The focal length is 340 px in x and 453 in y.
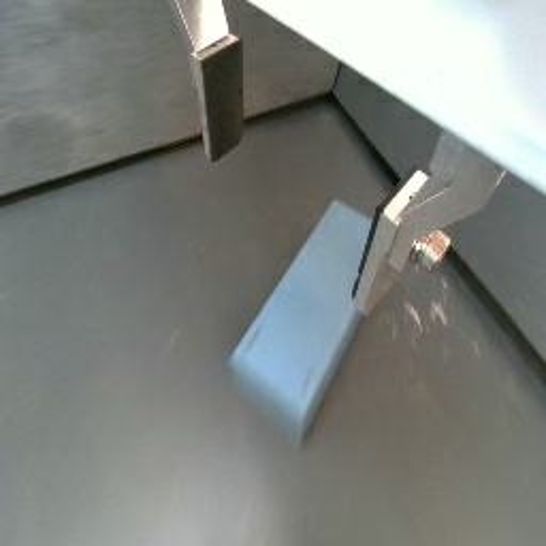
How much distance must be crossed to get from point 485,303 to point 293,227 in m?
0.123

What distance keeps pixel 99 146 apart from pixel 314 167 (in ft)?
0.548

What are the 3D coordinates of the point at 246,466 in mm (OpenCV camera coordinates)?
(-10, 67, 157)

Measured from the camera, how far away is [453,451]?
158 millimetres

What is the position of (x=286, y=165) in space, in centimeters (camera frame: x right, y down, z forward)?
(1.6, -6.5, 26.5)

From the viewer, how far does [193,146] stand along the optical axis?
0.911 feet

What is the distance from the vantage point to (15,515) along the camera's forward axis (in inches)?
5.82

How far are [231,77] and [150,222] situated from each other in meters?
0.129

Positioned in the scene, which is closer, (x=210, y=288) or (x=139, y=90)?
(x=210, y=288)

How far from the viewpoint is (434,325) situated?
7.55 inches

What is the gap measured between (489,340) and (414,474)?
78 mm

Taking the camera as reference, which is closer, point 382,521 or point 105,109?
point 382,521

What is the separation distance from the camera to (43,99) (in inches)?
9.50

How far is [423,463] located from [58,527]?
166 millimetres

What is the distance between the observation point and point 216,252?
8.70 inches

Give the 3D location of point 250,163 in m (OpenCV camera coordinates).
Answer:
(-0.013, -0.067, 0.266)

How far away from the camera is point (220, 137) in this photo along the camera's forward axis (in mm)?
143

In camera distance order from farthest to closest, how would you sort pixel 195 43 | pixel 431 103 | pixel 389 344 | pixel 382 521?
pixel 389 344, pixel 382 521, pixel 195 43, pixel 431 103

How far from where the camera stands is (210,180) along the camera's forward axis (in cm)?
25.7

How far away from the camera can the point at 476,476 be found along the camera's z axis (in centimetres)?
15.2

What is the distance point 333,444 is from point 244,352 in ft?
0.180

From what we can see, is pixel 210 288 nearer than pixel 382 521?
No

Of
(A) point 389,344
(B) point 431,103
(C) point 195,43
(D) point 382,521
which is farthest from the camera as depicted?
(A) point 389,344
